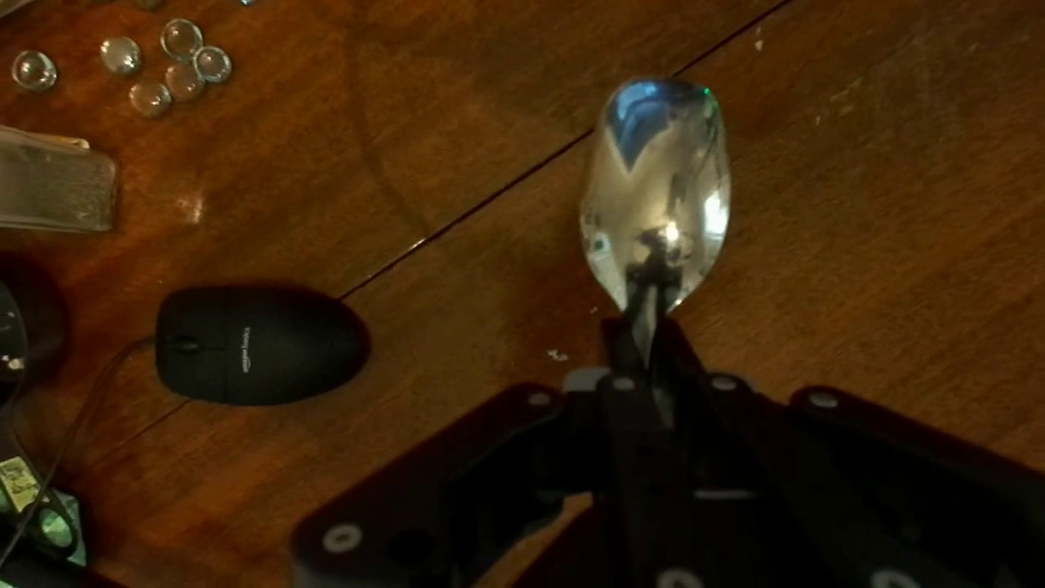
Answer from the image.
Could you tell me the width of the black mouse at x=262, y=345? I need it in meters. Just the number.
0.061
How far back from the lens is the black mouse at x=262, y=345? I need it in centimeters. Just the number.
29.2
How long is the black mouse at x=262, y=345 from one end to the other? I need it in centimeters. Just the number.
10.6
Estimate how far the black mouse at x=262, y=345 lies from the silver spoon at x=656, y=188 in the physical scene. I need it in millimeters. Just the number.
219
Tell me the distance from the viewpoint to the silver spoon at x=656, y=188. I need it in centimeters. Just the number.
15.5
